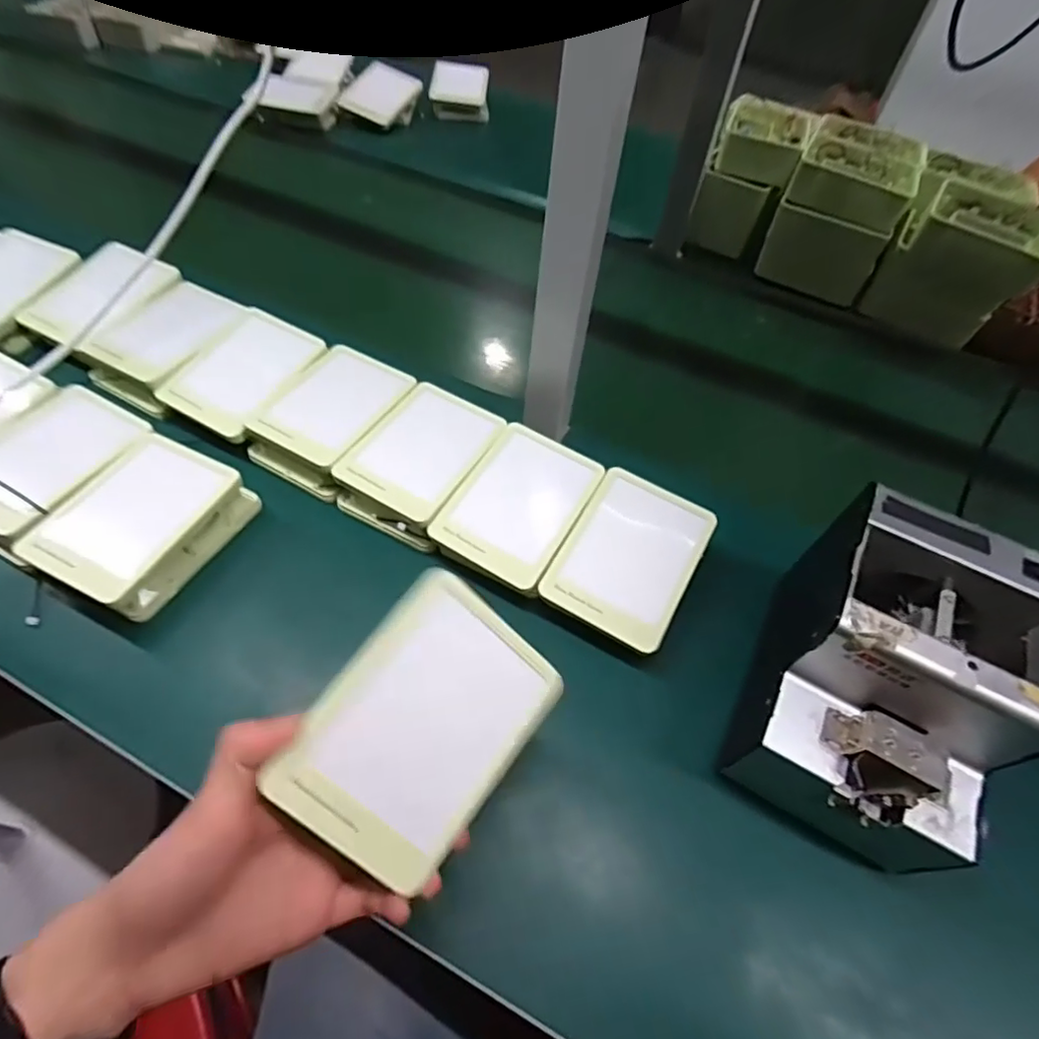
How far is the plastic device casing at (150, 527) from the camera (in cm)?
46.5
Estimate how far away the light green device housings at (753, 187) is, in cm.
82.4
